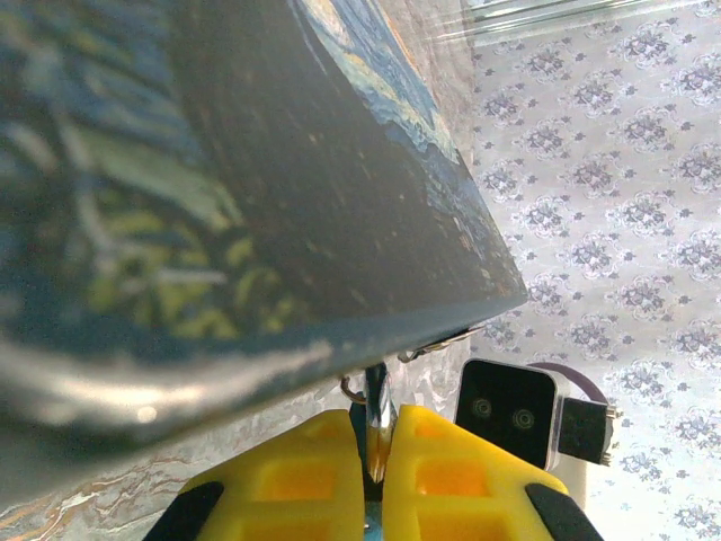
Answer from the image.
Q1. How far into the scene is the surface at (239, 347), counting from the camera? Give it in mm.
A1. It's roughly 52 millimetres from the lens.

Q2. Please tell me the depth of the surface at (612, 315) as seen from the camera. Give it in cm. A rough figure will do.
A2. The depth is 59 centimetres.

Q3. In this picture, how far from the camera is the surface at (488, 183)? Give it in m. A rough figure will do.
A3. Roughly 0.67 metres from the viewpoint.

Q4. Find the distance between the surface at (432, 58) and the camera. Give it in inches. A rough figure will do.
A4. Its depth is about 18 inches.

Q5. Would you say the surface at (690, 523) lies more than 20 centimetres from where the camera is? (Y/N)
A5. Y

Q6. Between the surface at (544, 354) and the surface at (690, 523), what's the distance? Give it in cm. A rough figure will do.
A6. 26 centimetres

